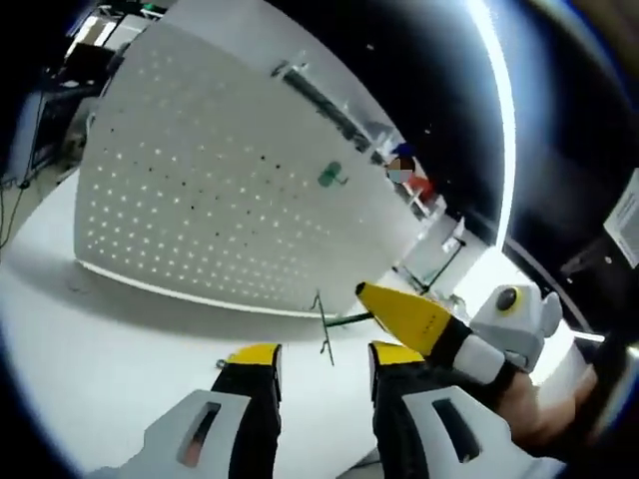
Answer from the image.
### Along the viewing direction, how far away is the spot at (x=216, y=236)? Reply in plain English.
The camera is separated from the spot at (x=216, y=236) by 288 millimetres.

### Is the camera closer to the spot at (x=485, y=155) than to the white perforated mounting plate at (x=220, y=190)? True or false?
false

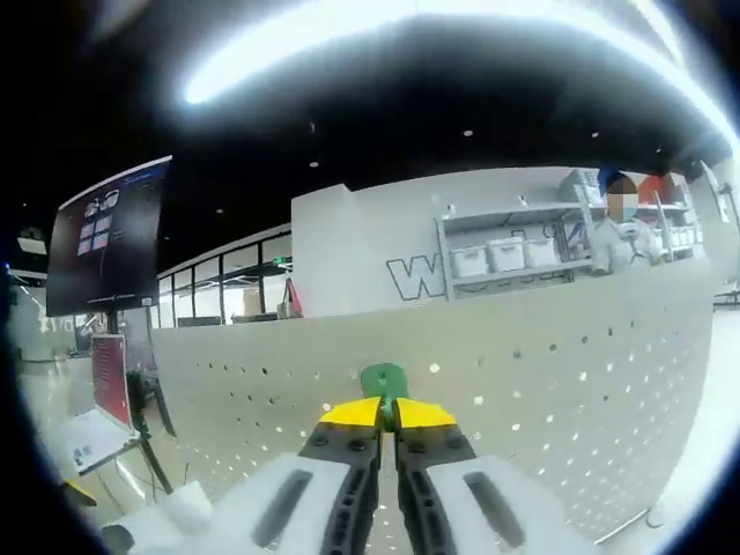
### Along the viewing direction, how far away is the green hook at (x=386, y=380)? Reply in plain English.
The camera is separated from the green hook at (x=386, y=380) by 139 millimetres.

### Is the camera closer to the spot at (x=501, y=397) than to the spot at (x=399, y=184)? True or false?
true

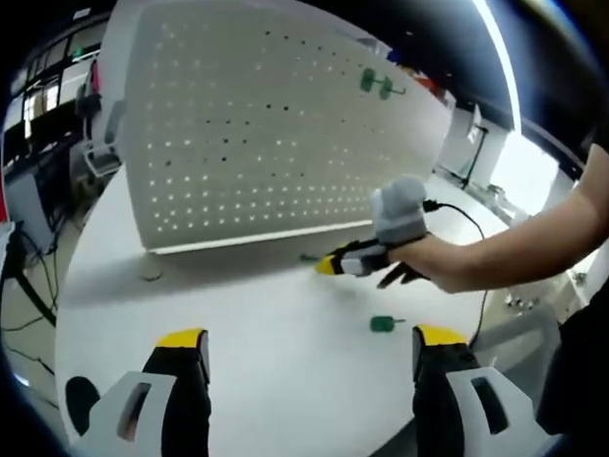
### Along the viewing direction, how far away is the white pegboard at (x=266, y=140)? Reply in plain English.
The camera is separated from the white pegboard at (x=266, y=140) by 273 millimetres.

### Is the camera closer to the spot at (x=253, y=407) than to the white table at (x=266, y=326)? True or false?
true

